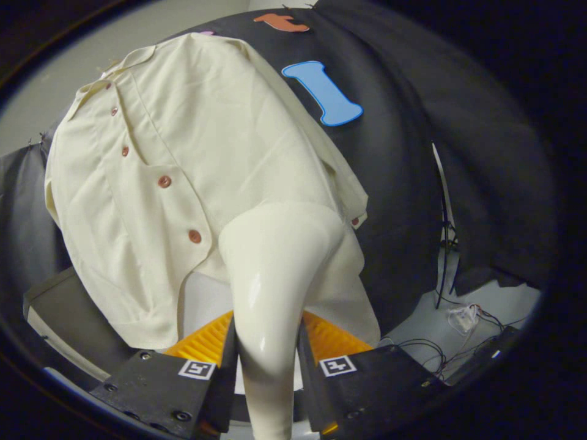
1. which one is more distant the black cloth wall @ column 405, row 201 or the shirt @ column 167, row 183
the black cloth wall
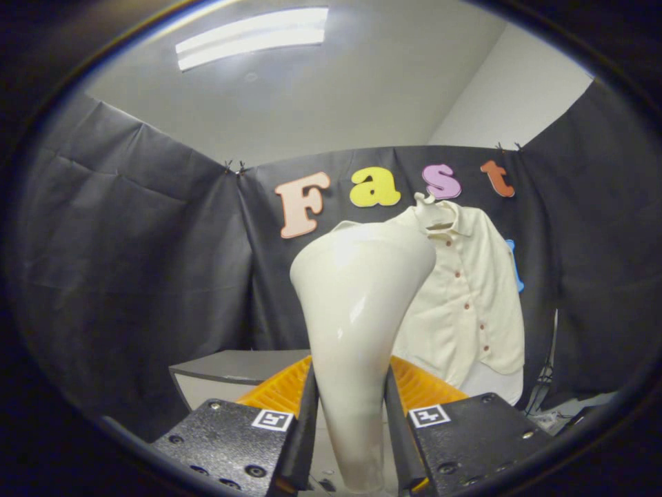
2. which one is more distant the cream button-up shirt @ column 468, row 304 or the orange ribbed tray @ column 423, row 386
the cream button-up shirt
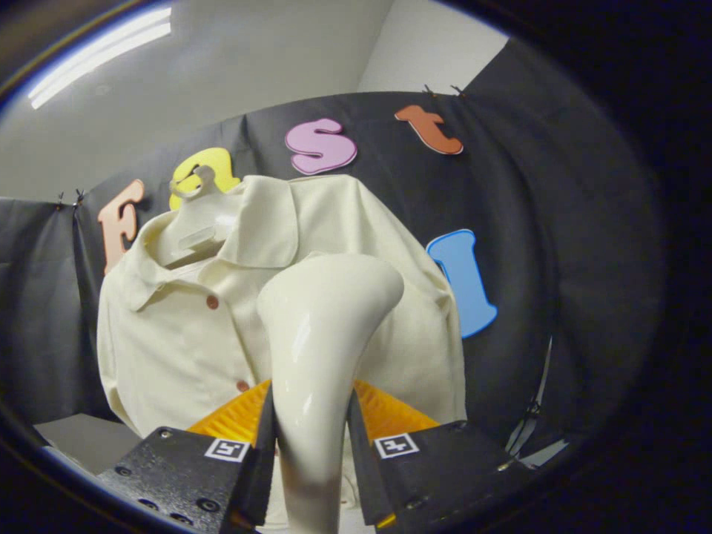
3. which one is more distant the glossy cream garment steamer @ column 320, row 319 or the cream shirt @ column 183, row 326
the cream shirt
